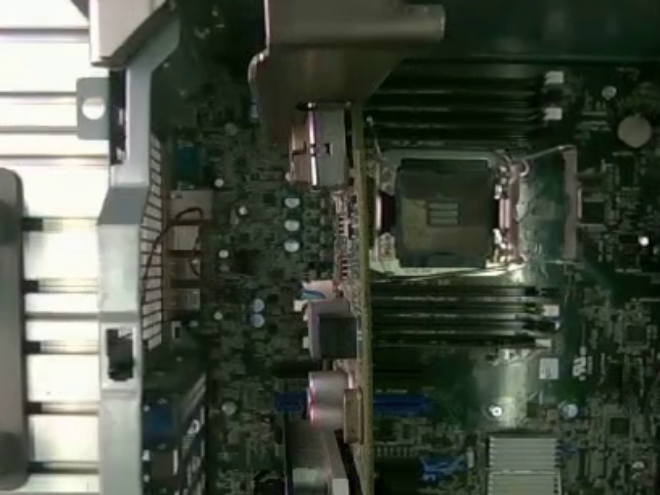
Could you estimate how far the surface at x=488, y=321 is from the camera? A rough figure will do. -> Around 15 inches.
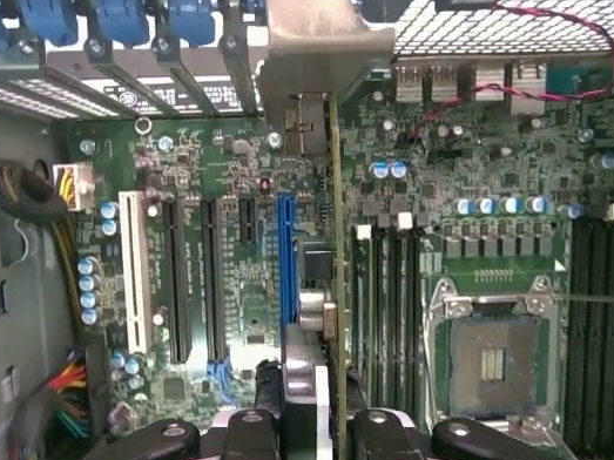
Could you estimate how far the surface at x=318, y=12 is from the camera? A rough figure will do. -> Around 4 inches.
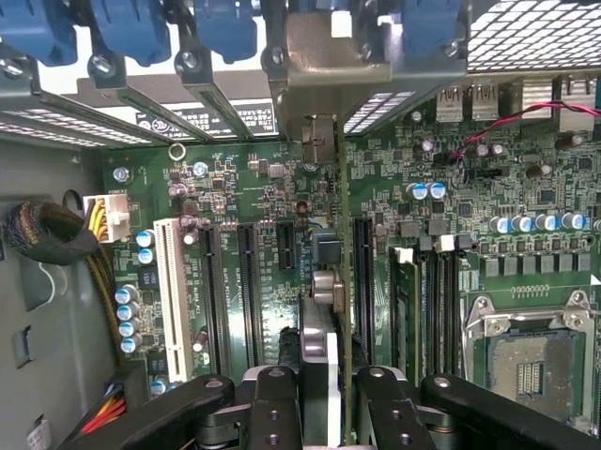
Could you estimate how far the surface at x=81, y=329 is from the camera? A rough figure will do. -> Around 7 inches.
